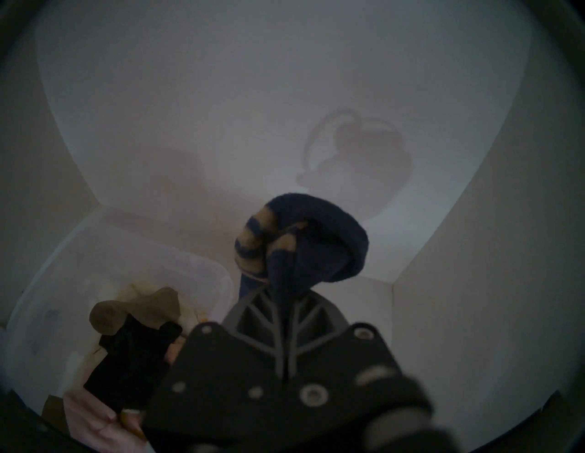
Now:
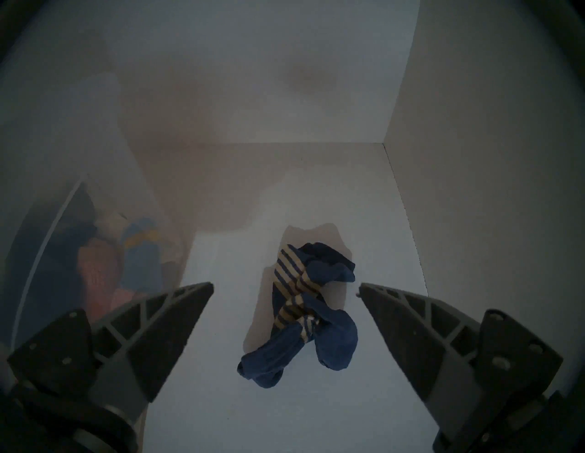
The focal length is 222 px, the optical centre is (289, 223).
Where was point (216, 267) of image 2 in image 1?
hidden
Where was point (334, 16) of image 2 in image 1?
[377, 212]
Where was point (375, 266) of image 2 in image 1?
hidden
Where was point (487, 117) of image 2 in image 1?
[447, 342]
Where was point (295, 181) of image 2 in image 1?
hidden
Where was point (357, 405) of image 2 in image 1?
out of view
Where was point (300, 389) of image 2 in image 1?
out of view
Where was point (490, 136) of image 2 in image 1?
[444, 354]
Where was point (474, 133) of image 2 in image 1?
[439, 343]
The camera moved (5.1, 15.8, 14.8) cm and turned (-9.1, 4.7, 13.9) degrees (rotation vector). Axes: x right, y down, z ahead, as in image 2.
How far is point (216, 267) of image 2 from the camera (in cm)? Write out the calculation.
In image 1: hidden, so can't triangulate
Depth by eye ≈ 29.2 cm
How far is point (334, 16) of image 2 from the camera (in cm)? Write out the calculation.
In image 1: (377, 212)
Lens distortion: too large to triangulate
Depth by eye ≈ 25.3 cm
